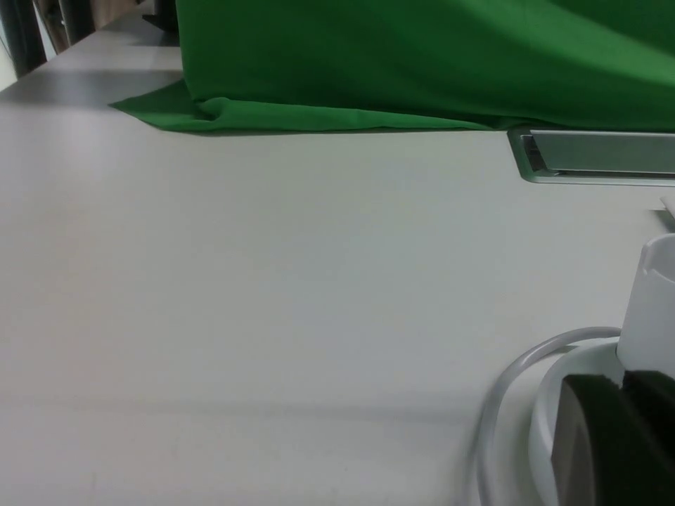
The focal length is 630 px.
The estimated depth of the spot at pixel (209, 292) from the camera is 0.407 m.
From the camera's viewpoint, the closer of the spot at pixel (440, 96) and the spot at pixel (17, 232) is the spot at pixel (17, 232).
The camera is separated from the spot at pixel (455, 132) by 0.584 m.
The depth of the spot at pixel (77, 89) is 0.722 m.
